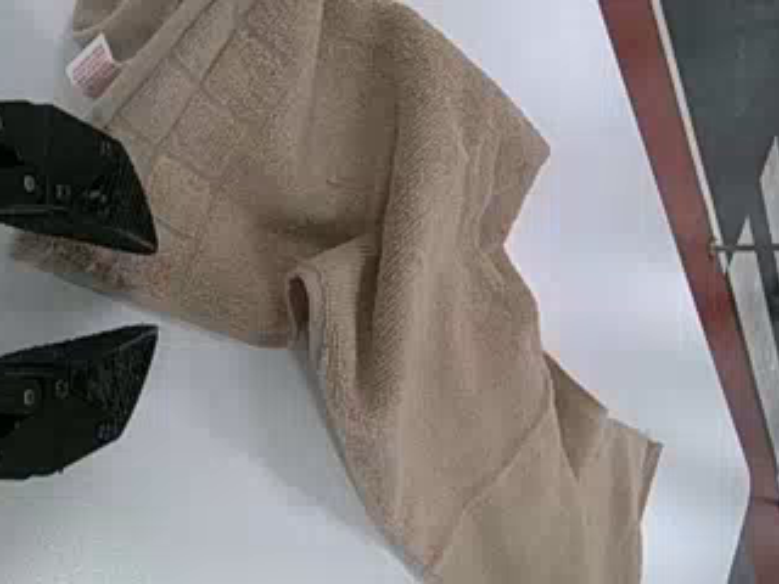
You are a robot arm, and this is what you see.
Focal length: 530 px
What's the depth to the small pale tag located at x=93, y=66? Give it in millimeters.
201 millimeters.
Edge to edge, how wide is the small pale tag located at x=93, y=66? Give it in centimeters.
1.9 centimeters.
